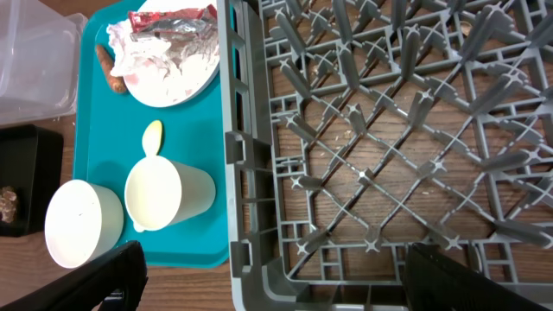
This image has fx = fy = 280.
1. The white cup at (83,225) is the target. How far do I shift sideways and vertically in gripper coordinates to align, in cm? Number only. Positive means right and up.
-28.8, -19.9
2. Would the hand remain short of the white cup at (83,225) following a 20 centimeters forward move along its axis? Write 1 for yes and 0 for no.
1
